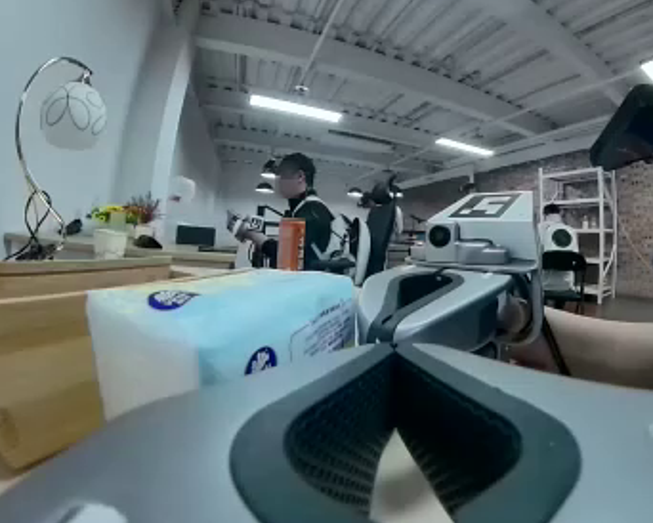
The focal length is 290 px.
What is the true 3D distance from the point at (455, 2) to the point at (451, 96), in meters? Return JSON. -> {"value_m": 1.23}
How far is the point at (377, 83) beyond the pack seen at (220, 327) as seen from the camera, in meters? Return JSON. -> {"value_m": 2.51}
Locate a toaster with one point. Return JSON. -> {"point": null}
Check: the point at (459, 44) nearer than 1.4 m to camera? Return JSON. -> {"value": false}
